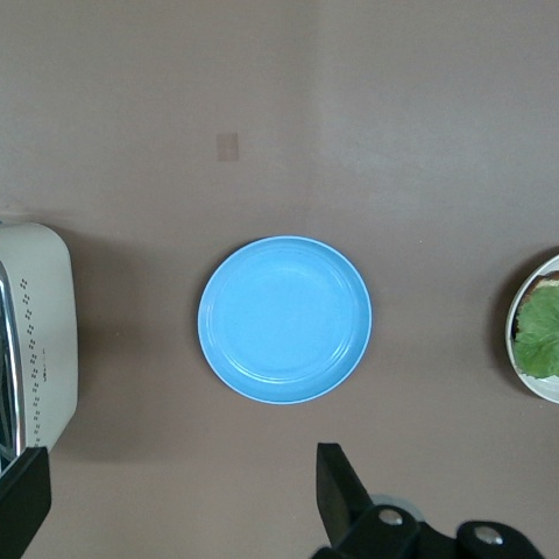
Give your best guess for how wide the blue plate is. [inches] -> 7.8
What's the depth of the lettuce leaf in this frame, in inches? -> 20.6
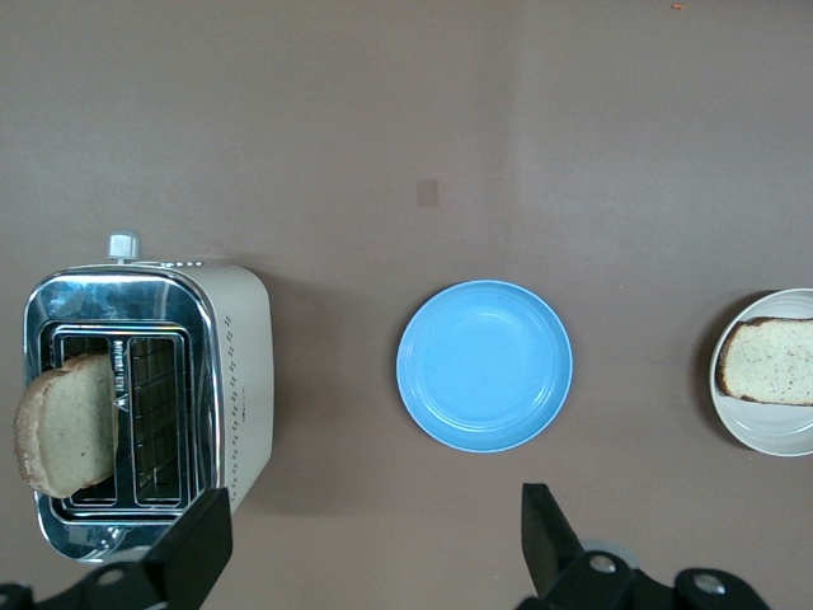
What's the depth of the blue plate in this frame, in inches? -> 22.5
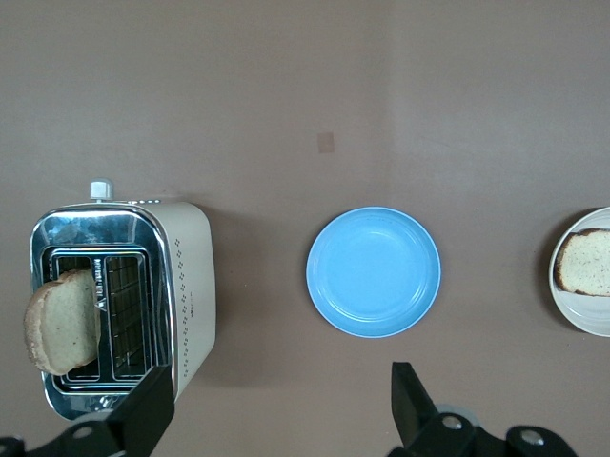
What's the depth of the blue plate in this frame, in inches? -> 22.1
